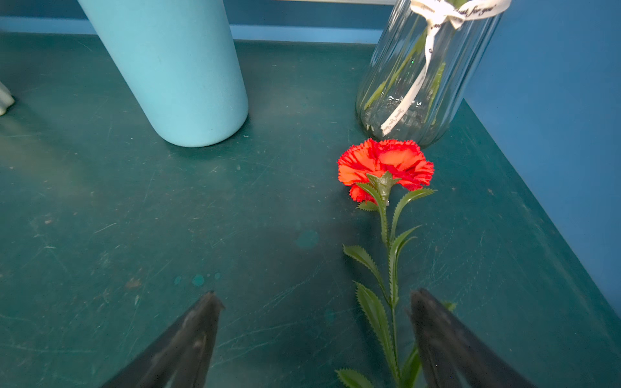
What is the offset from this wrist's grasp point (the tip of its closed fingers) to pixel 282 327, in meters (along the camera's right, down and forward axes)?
(-0.020, 0.042, 0.054)

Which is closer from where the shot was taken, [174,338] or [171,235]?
[174,338]

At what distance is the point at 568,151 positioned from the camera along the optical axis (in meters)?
0.222

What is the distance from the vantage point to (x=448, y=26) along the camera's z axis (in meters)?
0.154

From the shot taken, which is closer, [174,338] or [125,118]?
[174,338]

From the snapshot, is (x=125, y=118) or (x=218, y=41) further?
(x=125, y=118)

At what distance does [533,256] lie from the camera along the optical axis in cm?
19.1

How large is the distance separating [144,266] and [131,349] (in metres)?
0.049

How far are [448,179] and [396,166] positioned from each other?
98mm

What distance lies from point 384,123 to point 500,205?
13.9 centimetres

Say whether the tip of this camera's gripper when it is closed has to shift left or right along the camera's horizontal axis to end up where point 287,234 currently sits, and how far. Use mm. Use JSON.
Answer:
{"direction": "left", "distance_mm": 20}

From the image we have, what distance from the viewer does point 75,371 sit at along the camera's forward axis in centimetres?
12.9

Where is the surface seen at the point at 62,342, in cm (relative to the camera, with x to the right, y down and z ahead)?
(-15.5, 9.3, 13.6)

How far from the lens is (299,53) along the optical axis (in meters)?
0.352

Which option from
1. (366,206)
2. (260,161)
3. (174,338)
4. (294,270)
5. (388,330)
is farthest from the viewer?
(260,161)

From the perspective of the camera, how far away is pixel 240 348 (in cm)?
14.1

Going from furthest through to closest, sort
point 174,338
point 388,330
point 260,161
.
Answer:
point 260,161 > point 388,330 > point 174,338

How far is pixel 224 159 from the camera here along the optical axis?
22.4 centimetres

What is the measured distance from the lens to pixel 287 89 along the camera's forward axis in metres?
0.298

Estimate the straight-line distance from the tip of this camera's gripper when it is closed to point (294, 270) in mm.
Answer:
77

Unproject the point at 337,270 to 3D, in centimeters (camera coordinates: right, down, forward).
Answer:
(2.1, 6.5, 17.2)

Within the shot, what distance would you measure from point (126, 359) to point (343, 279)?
14.7 cm

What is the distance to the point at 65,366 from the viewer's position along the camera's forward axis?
13.0 centimetres

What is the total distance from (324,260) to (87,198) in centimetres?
21.2

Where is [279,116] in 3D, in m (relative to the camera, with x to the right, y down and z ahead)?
(-0.038, -0.077, 0.267)

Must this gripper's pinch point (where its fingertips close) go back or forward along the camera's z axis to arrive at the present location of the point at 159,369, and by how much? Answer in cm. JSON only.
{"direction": "back", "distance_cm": 2.9}

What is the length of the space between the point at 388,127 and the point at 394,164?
61 millimetres
